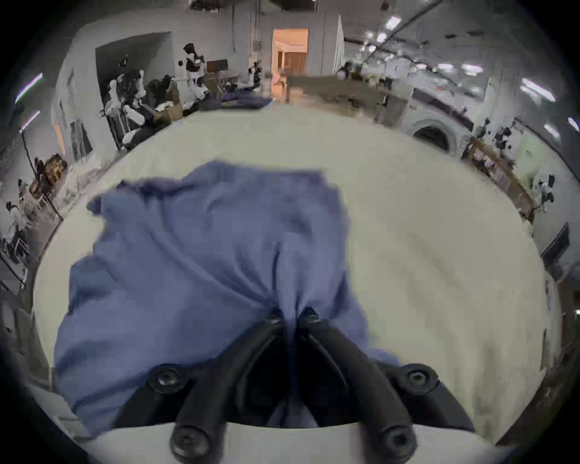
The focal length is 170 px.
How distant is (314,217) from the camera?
0.560 feet

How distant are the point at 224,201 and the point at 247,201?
0.99 inches

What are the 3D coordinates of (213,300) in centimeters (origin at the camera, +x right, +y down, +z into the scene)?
(-6.3, 5.5, 12.4)

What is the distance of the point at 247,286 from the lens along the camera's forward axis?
5.21 inches

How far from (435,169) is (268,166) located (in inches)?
19.57

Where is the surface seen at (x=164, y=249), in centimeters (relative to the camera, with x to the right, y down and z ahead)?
(-12.8, 1.8, 14.5)

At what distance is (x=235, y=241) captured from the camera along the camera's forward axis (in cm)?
15.1

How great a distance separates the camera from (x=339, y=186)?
25.1 centimetres

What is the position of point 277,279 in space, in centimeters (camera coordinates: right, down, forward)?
(-1.0, 3.7, 13.3)

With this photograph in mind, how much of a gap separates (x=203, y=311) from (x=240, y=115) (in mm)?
589

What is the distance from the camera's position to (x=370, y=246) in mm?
179

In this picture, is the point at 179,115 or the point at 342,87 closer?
the point at 342,87

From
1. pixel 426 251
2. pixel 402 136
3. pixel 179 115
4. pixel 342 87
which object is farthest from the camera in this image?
pixel 179 115

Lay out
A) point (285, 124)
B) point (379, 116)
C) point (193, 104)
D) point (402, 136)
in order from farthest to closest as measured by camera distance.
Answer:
point (193, 104) → point (379, 116) → point (402, 136) → point (285, 124)

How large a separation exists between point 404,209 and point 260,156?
10.37 inches

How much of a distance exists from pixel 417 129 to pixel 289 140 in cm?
112.3

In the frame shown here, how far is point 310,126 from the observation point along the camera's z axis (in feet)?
1.430

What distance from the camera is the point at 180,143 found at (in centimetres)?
33.9

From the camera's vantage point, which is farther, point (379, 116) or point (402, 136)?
point (379, 116)

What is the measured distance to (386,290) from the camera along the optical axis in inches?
5.57

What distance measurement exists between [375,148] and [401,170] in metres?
0.106

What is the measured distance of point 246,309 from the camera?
0.123m

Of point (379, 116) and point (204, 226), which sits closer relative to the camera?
point (204, 226)
